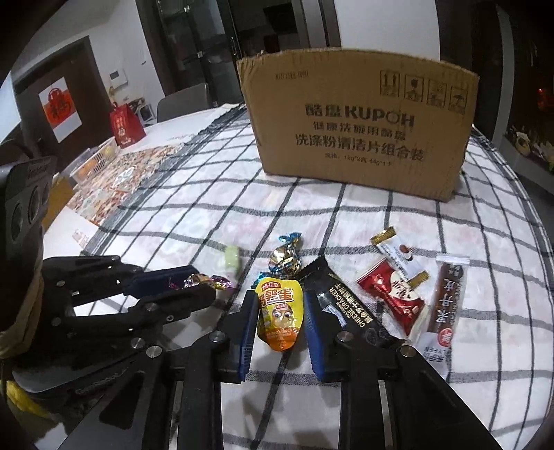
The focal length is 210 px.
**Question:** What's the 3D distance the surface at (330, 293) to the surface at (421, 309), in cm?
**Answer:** 7.1 centimetres.

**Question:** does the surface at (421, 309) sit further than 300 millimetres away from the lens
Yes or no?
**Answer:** No.

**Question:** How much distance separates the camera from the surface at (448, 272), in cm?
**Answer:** 12.9 centimetres.

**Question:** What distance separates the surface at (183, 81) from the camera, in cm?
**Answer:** 141.1 centimetres.

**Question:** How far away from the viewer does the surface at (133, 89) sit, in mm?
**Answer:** 1418 millimetres.

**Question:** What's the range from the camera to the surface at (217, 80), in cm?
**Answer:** 135.4 centimetres.

